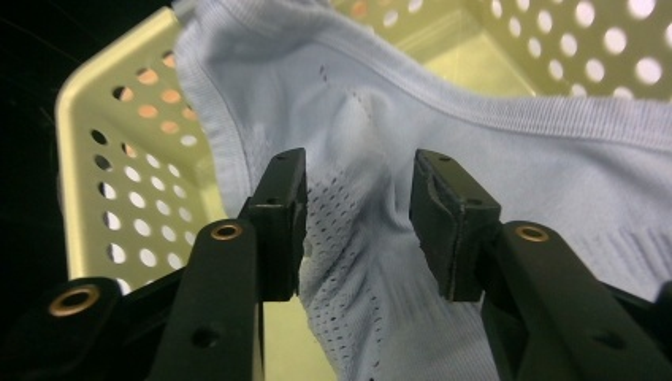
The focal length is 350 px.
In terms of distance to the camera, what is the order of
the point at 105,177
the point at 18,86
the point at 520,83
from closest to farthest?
1. the point at 105,177
2. the point at 520,83
3. the point at 18,86

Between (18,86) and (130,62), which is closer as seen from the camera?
(130,62)

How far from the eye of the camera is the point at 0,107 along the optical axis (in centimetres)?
93.1

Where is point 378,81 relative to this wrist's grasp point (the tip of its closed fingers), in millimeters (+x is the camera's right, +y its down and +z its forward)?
(13, -42, 40)

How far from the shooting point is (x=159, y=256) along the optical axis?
0.154 meters

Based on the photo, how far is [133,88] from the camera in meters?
0.164

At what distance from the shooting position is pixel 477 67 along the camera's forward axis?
7.30 inches

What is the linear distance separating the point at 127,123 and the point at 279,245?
0.458ft

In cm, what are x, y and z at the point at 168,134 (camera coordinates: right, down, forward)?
(-9.3, -3.2, 19.1)

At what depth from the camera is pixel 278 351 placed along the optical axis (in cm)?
17.2

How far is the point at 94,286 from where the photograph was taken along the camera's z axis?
62mm

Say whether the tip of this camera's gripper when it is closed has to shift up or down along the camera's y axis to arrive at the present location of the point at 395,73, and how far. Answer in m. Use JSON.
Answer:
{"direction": "up", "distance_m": 0.045}

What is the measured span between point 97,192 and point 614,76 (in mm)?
205

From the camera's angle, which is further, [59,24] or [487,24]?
[59,24]

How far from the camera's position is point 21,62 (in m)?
0.924

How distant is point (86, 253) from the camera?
12.3cm

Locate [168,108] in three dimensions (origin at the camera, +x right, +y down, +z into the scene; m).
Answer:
(-0.088, -0.043, 0.180)

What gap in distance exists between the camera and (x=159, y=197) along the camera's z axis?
0.175m

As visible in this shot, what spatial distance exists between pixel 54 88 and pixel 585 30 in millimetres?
1293

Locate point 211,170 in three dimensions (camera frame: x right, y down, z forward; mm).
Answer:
(-78, -13, 217)

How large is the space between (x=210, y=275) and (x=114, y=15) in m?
1.335

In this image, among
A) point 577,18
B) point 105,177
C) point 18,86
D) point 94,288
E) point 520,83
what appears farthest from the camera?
point 18,86

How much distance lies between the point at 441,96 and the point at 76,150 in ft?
0.503

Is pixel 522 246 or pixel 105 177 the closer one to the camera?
pixel 522 246

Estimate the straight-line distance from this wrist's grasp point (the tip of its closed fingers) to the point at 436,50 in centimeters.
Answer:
12.7

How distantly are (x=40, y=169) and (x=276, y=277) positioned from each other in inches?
52.28

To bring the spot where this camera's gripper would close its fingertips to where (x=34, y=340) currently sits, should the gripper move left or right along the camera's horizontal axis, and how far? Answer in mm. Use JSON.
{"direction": "left", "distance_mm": 50}
